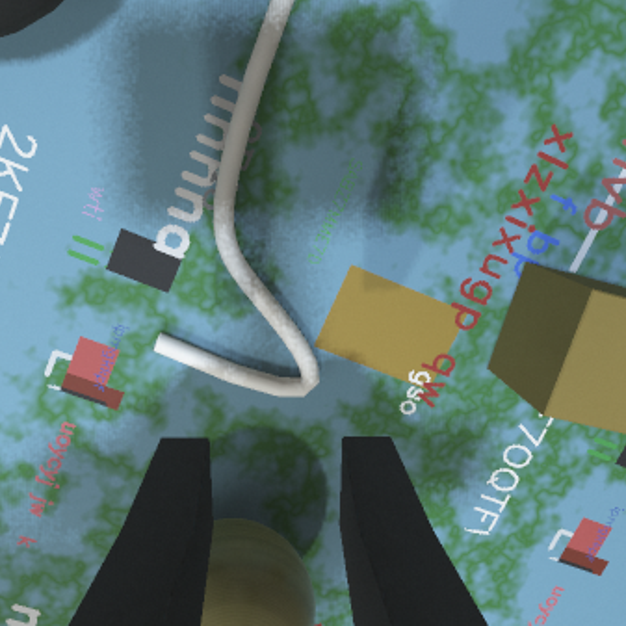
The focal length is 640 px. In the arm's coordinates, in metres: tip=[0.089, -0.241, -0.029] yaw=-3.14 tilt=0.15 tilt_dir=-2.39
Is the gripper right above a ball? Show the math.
Ball: at (255, 578)
Where the gripper would land: (256, 390)
Error right in the picture ≈ -0.004 m
Error up in the picture ≈ -0.034 m
Picture right, in the arm's axes = (cos(yaw), sin(yaw)) = (cos(-3.14), sin(-3.14)) = (-1.000, -0.002)
Picture up, in the arm's axes = (-sin(yaw), cos(yaw)) = (0.002, -1.000)
Move = error right × picture right + error up × picture up = -0.004 × (-1.000, -0.002) + (-0.034) × (0.002, -1.000) = (0.004, 0.034) m
Goal = tip + move = (0.089, -0.241) + (0.004, 0.034) = (0.093, -0.207) m
Length of the move = √(0.004² + 0.034²) = 0.034 m
Lined up (within 0.02 m)? 0.034 ≥ 0.02, so no
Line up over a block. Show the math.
Block: at (597, 352)
Where the gripper would land: (256, 390)
Error right in the picture ≈ 0.074 m
Error up in the picture ≈ 0.017 m
Picture right, in the arm's axes = (cos(yaw), sin(yaw)) = (cos(-3.14), sin(-3.14)) = (-1.000, -0.002)
Picture up, in the arm's axes = (-sin(yaw), cos(yaw)) = (0.002, -1.000)
Move = error right × picture right + error up × picture up = 0.074 × (-1.000, -0.002) + 0.017 × (0.002, -1.000) = (-0.074, -0.017) m
Goal = tip + move = (0.089, -0.241) + (-0.074, -0.017) = (0.015, -0.258) m
Length of the move = √((-0.074)² + (-0.017)²) = 0.076 m
Already lined up (within 0.02 m)? 0.076 ≥ 0.02, so no
